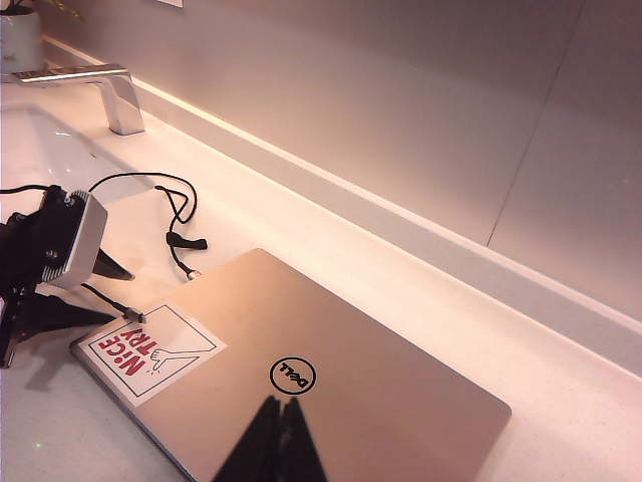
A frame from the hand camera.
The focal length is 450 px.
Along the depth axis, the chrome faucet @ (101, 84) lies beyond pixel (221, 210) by 11.9cm.
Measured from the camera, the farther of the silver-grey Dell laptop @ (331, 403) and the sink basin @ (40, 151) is the sink basin.
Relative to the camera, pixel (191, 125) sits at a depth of 83.3cm.
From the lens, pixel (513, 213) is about 52.4cm away.
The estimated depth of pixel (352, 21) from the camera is 56.1cm.
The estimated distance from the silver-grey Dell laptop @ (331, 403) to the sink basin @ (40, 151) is 64.2cm.
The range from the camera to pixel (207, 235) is 59.4cm.
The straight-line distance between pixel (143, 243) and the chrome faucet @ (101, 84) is 37.0cm.
